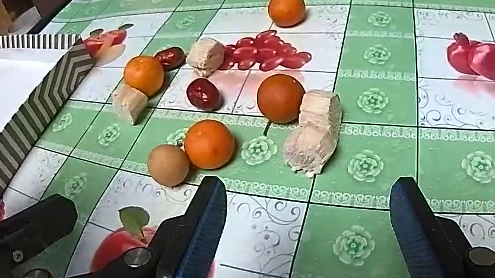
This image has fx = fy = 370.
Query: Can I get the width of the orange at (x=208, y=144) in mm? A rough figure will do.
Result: 30
